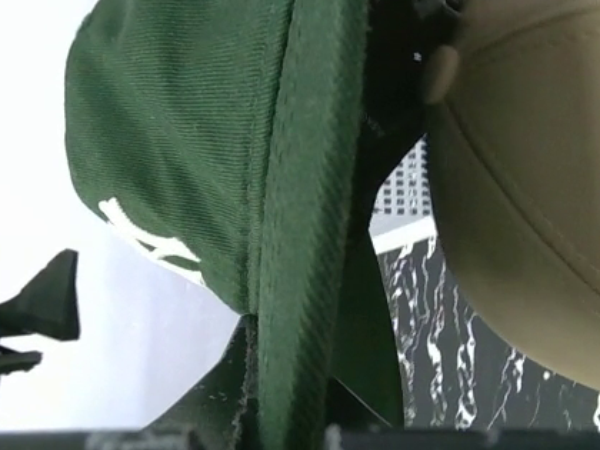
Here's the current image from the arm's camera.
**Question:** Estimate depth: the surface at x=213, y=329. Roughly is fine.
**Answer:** ~86cm

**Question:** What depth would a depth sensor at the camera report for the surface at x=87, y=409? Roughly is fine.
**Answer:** ~80cm

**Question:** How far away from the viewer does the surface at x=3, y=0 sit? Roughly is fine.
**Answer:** ~75cm

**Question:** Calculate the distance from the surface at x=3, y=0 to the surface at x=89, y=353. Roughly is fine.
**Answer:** ~50cm

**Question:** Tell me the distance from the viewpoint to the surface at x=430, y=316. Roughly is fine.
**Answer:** ~61cm

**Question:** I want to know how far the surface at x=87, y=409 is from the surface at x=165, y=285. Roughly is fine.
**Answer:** ~22cm

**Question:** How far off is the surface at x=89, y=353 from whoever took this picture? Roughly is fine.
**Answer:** ~80cm

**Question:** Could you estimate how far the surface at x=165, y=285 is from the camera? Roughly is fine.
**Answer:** ~84cm

